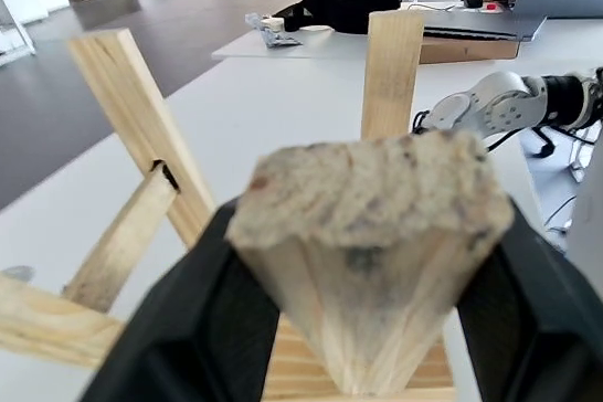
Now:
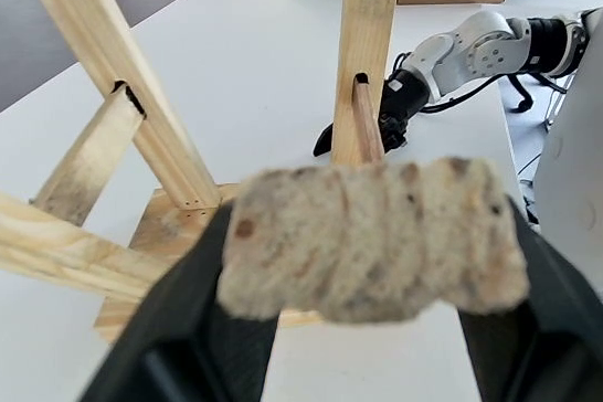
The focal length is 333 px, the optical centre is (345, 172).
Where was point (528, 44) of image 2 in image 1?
[545, 101]
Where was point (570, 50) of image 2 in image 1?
[588, 105]
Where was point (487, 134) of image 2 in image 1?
[512, 189]
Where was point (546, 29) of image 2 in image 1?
[561, 86]
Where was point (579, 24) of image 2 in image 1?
[594, 81]
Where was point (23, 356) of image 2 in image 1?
out of view
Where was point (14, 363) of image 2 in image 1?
out of view
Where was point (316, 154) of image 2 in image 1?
hidden
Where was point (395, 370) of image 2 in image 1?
out of view
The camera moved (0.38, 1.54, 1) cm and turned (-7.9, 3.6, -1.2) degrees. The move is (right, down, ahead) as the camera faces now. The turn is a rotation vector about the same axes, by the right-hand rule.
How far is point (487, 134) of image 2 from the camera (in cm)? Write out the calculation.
Match in image 1: (512, 189)
Lens distortion: small
Without the rotation = (512, 189) rotated by (7.9, -3.6, 1.2) degrees = (487, 146)
Shift in y = 146 − 134 = 12 px
Pixels from centre = 146 − 172 = -26 px
Depth = (focal length × move down − pixels from centre × move ahead) ÷ shift = (333 × 1.54 − (-26) × 1) ÷ 12 = (512.82 − (-26)) ÷ 12 = 538.82 ÷ 12 = 44.9 cm
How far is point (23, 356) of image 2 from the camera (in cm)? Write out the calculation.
Match in image 1: out of view, so can't triangulate
Estimated depth ≈ 24.6 cm
